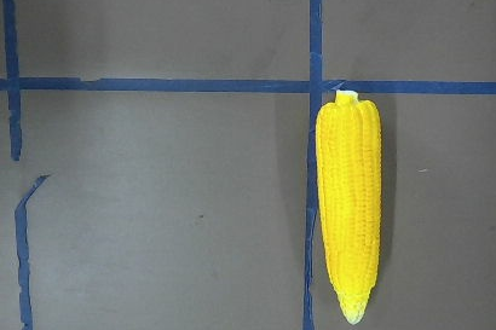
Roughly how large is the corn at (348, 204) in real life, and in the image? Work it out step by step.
Actual size ≈ 18.7 cm
Endpoints: (348, 91), (348, 320)
Apparent size = 320 - 91 = 229 px
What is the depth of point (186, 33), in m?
0.45
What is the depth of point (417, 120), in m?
0.46
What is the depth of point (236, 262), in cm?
47.7
